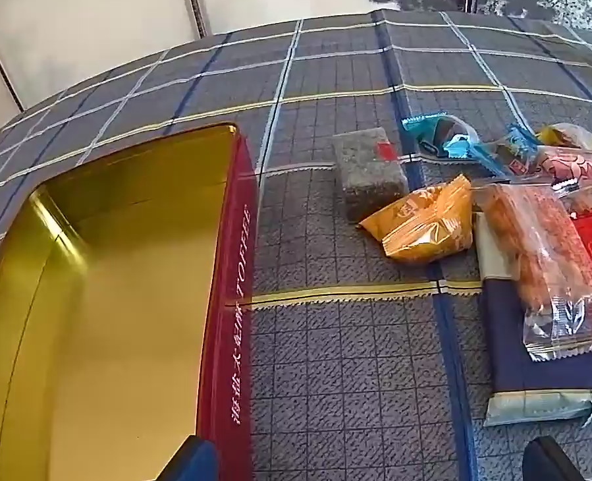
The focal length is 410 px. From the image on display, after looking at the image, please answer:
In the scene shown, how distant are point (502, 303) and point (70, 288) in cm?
26.8

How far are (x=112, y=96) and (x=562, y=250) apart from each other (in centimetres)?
54.5

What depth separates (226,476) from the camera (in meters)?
0.12

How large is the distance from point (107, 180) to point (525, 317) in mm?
279

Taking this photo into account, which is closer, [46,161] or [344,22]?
[46,161]

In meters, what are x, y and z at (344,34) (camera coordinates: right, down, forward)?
(0.049, -0.269, 0.476)

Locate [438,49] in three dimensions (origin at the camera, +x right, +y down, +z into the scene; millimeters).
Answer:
(148, -226, 409)

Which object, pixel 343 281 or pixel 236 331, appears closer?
pixel 236 331

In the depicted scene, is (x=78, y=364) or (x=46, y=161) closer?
(x=78, y=364)

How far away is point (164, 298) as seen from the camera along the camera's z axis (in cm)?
22.7

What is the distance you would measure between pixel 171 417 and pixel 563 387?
0.590 feet

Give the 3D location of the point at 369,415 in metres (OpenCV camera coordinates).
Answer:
(0.030, 0.074, 0.159)

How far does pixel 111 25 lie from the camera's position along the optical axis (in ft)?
2.26

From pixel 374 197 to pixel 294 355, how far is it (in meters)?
0.10

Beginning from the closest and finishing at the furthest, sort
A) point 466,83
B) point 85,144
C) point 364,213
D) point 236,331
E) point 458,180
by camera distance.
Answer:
point 236,331
point 458,180
point 364,213
point 466,83
point 85,144

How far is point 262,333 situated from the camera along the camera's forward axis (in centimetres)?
19.9

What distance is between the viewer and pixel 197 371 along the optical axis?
19.1cm

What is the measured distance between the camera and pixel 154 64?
21.37 inches

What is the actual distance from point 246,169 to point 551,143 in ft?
0.70

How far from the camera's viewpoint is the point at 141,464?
0.16 metres

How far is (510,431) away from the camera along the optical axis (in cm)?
13.9

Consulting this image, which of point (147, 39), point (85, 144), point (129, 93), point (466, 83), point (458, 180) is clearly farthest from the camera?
point (147, 39)

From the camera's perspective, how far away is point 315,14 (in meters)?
0.69
